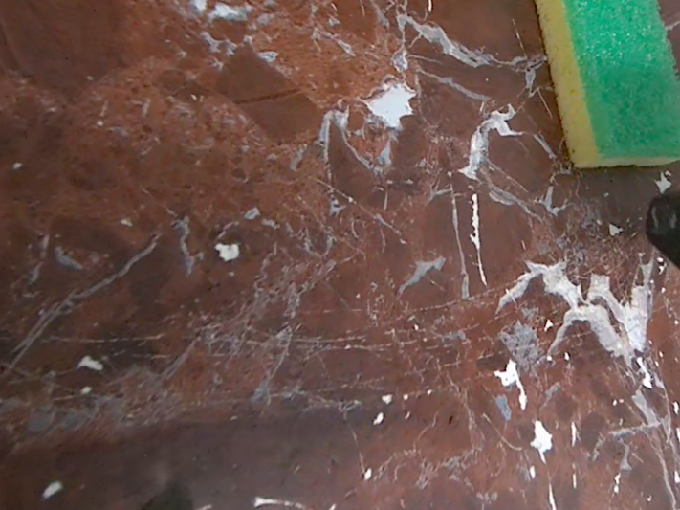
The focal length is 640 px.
(1) From the viewpoint of this shot, is the spot at pixel 639,301 under 20 cm away?
Solution: Nope
(2) How far into the scene is the spot at pixel 630,46, counting from the camera? Report lengths in centimeters.
Solution: 27.4
(3) How far away does the spot at pixel 162,257 sit from the point where this was shot? Report lengths in centimeters.
Solution: 18.6
(4) From the camera's point of view, how much farther is the spot at pixel 646,318 than the spot at pixel 195,465? Report lengths in centimeters.
Solution: 8.9
